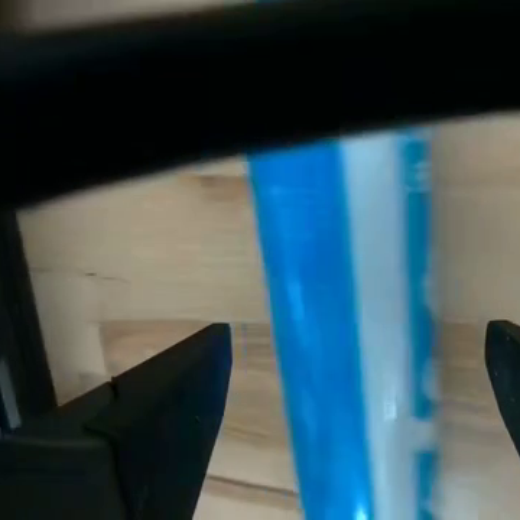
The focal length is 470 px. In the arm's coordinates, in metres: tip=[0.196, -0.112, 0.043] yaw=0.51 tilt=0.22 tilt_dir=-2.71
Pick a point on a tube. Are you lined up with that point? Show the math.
Tube: pixel (338, 291)
Where the gripper would land: (372, 314)
Gap right in the image ~ -0.010 m
Gap up in the image ~ 0.005 m
Image right, in the arm's axes = (cos(yaw), sin(yaw)) = (cos(0.51), sin(0.51)) = (0.873, 0.488)
Image up, in the arm's axes = (-sin(yaw), cos(yaw)) = (-0.488, 0.873)
Move = gap right * image right + gap up * image up = -0.010 * (0.873, 0.488) + 0.005 * (-0.488, 0.873) = (-0.011, -0.001) m
Goal = tip + move = (0.196, -0.112) + (-0.011, -0.001) = (0.185, -0.113) m
Length of the move = sqrt((-0.011)**2 + (-0.001)**2) = 0.011 m
Lined up (within 0.02 m)? 0.011 < 0.02, so yes
